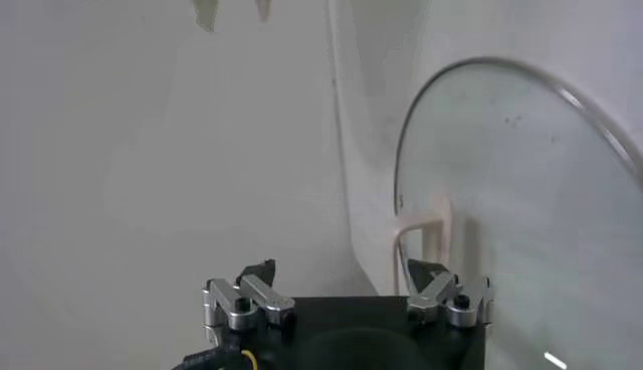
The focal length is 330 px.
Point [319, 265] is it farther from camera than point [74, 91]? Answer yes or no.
Yes
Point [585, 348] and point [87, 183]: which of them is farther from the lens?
Point [87, 183]
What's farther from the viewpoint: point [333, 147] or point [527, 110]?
Point [333, 147]
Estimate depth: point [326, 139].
~25.7 in
